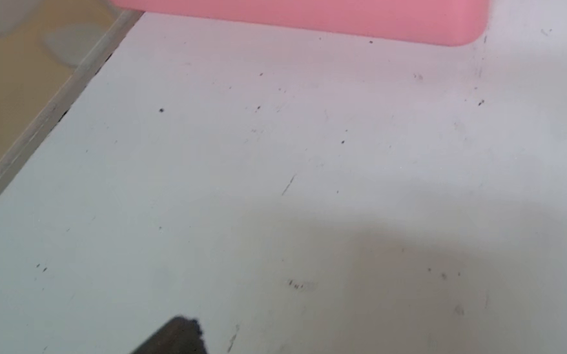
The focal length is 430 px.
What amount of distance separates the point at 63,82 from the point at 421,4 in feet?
0.809

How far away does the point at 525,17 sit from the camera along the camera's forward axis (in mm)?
209

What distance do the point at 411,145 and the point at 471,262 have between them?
59mm

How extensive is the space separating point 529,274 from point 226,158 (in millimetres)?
151

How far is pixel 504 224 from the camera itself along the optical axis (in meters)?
0.170

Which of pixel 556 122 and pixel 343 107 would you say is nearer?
pixel 556 122

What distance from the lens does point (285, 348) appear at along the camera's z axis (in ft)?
0.606

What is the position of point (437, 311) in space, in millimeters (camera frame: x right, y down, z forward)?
(60, 49, 168)

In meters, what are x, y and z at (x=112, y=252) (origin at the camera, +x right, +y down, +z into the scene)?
(-0.071, 0.029, 0.233)

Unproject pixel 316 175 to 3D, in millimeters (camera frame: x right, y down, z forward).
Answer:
(17, -1, 213)

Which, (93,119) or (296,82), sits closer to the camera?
(296,82)

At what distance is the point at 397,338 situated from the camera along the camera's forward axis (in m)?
0.170

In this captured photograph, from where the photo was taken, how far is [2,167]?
1.078ft

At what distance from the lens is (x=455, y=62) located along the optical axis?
213 millimetres

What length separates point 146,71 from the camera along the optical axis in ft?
0.938

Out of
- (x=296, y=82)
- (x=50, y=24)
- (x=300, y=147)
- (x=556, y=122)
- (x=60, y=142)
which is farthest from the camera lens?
(x=50, y=24)

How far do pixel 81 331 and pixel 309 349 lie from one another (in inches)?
3.78

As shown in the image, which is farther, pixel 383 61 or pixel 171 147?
pixel 171 147

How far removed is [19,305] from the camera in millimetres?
236

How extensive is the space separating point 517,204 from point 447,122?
0.051 metres

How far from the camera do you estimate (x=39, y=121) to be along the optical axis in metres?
0.331

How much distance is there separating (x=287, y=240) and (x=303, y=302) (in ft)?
0.086

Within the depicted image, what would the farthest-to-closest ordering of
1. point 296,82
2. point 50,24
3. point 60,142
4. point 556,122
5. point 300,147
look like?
point 50,24 → point 60,142 → point 296,82 → point 300,147 → point 556,122
